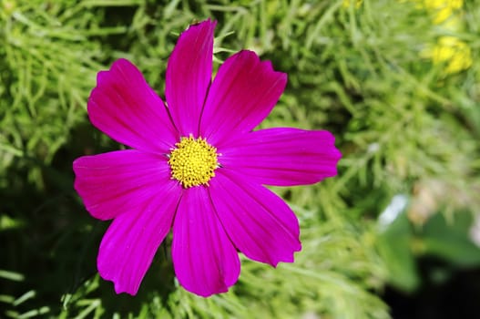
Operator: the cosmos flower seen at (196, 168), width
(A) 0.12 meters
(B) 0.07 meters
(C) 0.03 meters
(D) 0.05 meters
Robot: B
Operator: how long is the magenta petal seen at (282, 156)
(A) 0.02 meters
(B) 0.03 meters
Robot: B
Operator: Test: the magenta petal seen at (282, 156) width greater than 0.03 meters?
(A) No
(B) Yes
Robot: A
